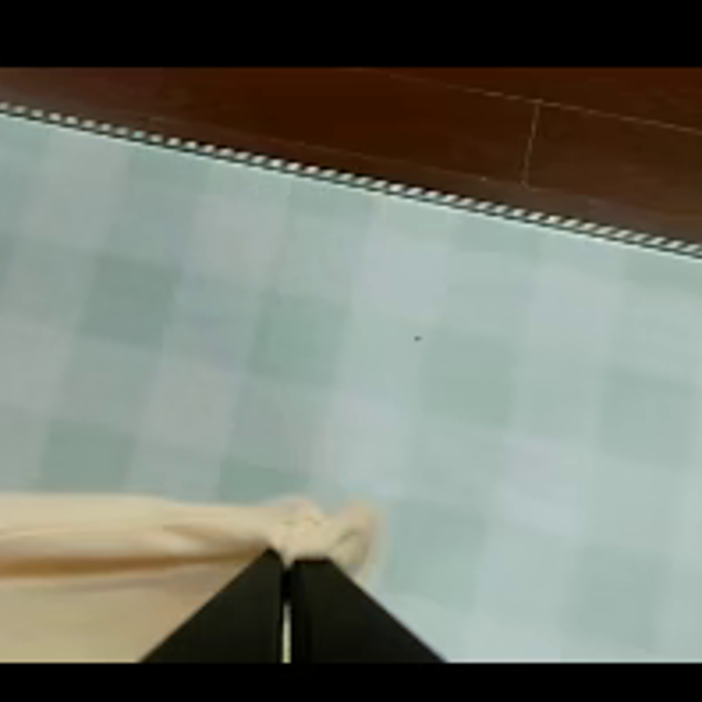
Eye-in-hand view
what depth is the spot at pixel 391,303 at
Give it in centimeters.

Roughly 38.8 cm.

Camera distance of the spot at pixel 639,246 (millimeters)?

Maybe 402 mm.

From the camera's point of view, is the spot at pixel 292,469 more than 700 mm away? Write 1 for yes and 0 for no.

0

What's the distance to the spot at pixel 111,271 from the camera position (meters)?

Depth: 0.387 m.

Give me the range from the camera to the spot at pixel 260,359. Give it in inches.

The camera is 14.9 in from the spot at pixel 260,359.

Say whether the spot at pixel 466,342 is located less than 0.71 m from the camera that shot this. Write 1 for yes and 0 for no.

1

